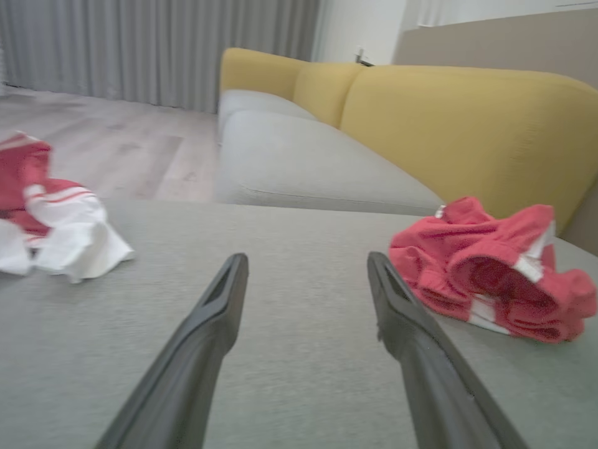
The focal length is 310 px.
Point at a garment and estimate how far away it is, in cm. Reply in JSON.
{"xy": [493, 275], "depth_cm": 26.7}
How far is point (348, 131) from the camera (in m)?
1.549
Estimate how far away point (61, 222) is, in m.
0.246
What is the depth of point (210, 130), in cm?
253.7
